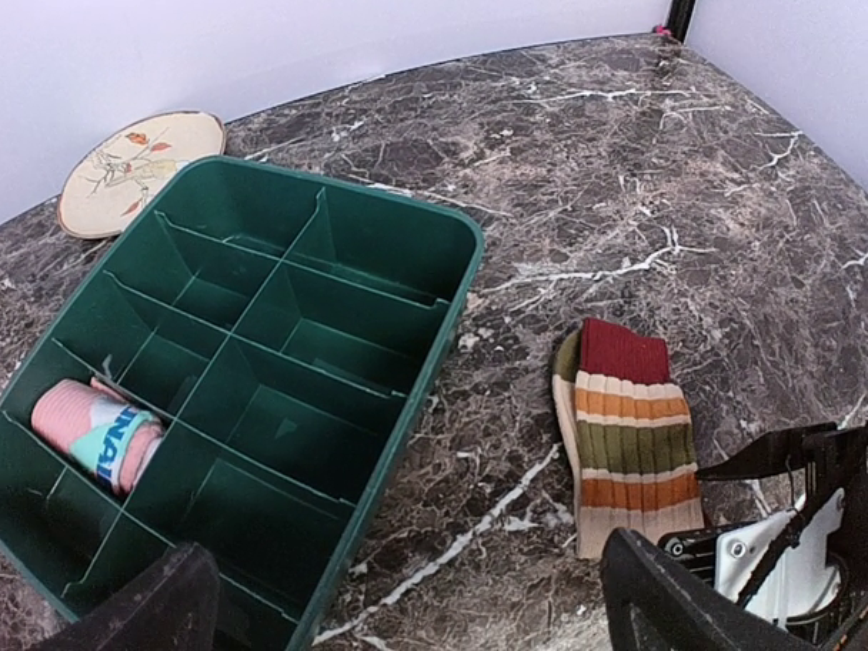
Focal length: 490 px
the green compartment tray at pixel column 276, row 309 approach-axis distance ahead of gripper: 0.23 m
sideways offset of the green compartment tray at pixel column 276, row 309 from fingertips: 0.08 m to the left
